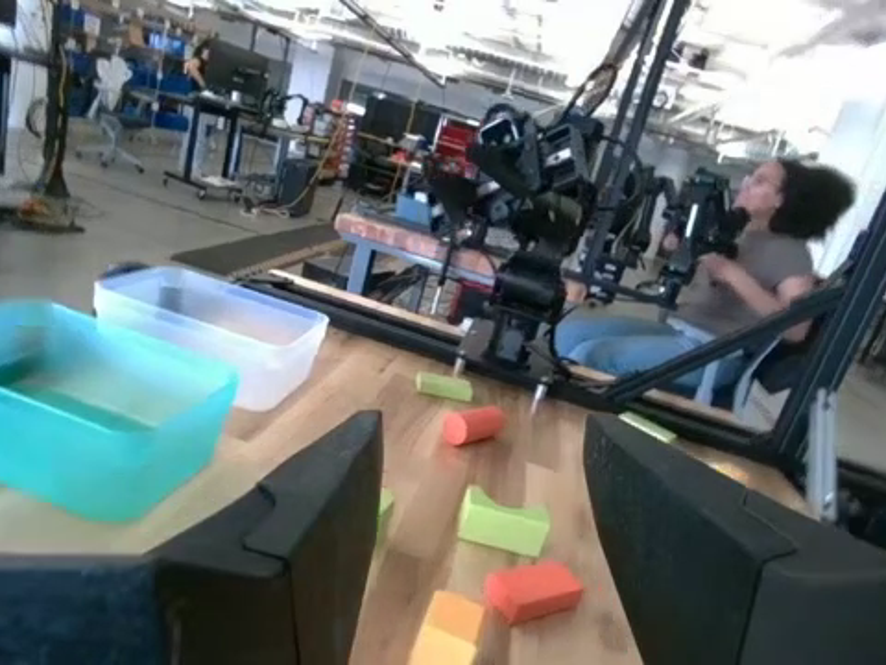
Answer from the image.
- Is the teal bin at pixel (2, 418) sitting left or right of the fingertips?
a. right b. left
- b. left
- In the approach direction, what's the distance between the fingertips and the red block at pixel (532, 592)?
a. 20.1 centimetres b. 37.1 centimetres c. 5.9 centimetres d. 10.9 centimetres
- a. 20.1 centimetres
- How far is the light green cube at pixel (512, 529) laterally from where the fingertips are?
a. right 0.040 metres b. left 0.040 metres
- a. right 0.040 metres
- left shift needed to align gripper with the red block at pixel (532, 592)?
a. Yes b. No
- b. No
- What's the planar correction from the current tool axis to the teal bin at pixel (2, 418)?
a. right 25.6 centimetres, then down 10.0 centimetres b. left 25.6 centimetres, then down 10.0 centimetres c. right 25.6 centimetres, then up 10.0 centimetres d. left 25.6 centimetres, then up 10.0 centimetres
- b. left 25.6 centimetres, then down 10.0 centimetres
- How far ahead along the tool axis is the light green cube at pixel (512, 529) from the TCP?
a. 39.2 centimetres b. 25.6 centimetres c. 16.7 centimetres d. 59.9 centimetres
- b. 25.6 centimetres
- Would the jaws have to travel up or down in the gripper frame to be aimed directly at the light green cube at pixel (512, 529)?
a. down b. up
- a. down
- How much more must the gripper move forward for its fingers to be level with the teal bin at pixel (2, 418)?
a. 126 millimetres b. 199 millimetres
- b. 199 millimetres
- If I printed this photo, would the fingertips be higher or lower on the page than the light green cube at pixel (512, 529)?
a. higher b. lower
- a. higher
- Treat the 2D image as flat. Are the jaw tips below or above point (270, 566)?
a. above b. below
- a. above
